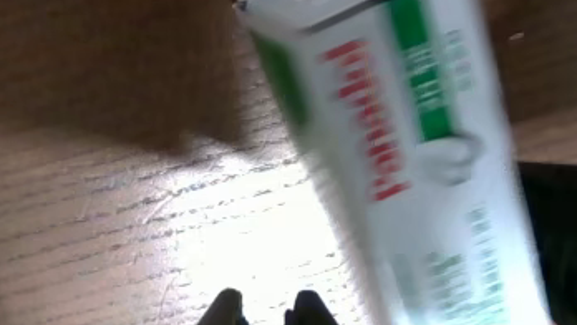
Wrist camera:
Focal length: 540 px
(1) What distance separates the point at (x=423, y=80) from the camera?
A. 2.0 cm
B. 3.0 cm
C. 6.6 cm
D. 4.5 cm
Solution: C
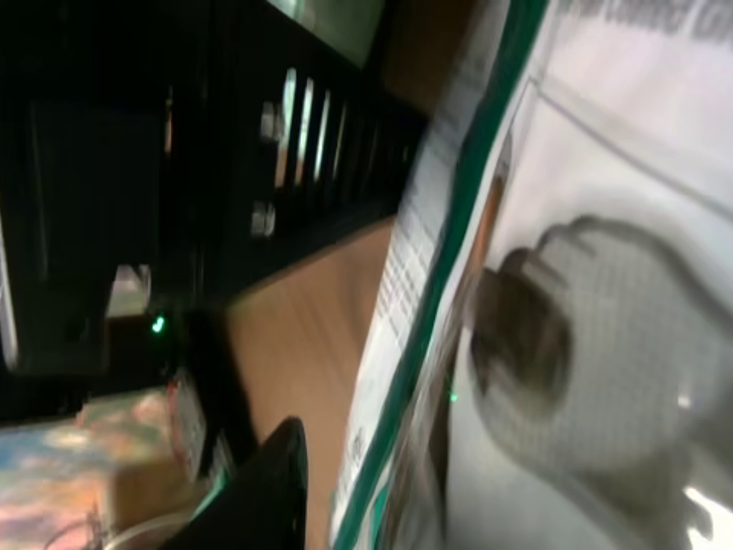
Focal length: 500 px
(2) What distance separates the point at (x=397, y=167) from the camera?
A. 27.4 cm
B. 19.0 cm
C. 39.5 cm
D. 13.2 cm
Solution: D
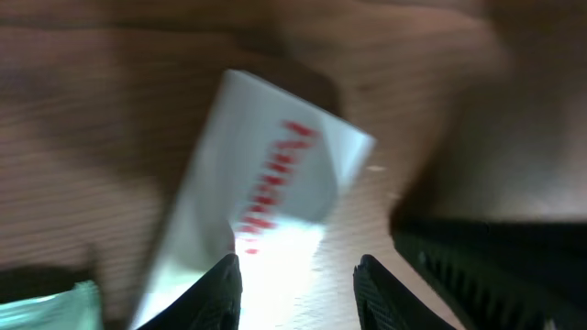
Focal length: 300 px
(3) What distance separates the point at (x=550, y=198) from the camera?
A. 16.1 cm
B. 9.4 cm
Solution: A
